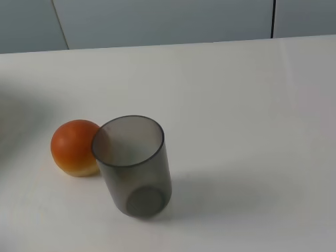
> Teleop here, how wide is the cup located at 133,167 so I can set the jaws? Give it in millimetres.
A grasp on the cup located at 133,167 requires a jaw opening of about 67 mm.
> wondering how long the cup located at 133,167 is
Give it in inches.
In real life, the cup located at 133,167 is about 4.4 in long.
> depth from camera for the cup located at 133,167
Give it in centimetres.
Looking through the camera, the cup located at 133,167 is about 36.7 cm away.
